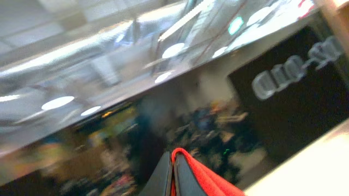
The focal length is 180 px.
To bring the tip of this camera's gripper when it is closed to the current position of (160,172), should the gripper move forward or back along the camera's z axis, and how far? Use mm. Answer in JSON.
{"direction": "back", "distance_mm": 25}

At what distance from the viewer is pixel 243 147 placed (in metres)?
0.589

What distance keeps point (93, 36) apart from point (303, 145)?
2.699 ft

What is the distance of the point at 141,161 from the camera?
1.869 feet

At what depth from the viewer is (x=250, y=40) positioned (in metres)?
0.657

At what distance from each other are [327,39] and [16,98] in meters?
1.173

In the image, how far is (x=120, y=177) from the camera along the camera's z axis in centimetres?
59.4

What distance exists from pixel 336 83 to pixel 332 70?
5.1 centimetres

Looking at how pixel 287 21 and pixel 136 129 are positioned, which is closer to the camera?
pixel 136 129

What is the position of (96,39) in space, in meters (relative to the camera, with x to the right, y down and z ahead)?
(-0.267, -0.202, 0.598)

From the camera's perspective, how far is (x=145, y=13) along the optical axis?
2.052ft

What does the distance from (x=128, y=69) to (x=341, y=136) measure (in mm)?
775

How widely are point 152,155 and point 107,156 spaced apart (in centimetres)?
15.2

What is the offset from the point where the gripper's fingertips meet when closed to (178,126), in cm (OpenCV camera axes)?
(1.3, 5.9, 48.6)

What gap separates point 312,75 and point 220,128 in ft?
1.382

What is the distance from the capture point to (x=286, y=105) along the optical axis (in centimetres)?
63.3

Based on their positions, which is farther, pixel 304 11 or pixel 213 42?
pixel 304 11

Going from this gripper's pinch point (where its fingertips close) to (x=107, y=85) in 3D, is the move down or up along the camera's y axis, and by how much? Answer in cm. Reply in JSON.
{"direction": "up", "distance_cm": 7.7}

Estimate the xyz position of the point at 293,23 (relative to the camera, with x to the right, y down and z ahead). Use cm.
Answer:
(47.1, -29.7, 69.5)

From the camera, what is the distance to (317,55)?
0.687 metres

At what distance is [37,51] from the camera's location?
57.6cm

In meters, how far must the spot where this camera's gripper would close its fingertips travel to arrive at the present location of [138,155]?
0.514

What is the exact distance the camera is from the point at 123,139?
1.949 feet

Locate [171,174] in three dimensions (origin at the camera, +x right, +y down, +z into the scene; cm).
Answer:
(-0.2, 3.2, 7.3)

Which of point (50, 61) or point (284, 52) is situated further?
point (284, 52)
